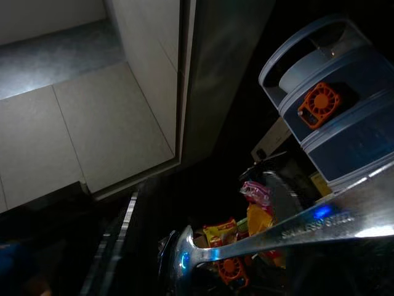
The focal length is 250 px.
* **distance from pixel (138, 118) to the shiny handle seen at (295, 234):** 0.991 metres
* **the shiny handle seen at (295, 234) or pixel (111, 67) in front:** the shiny handle seen at (295, 234)
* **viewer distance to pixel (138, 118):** 1.017 metres
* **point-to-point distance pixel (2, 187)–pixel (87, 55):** 0.614 metres
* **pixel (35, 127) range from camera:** 0.961 metres
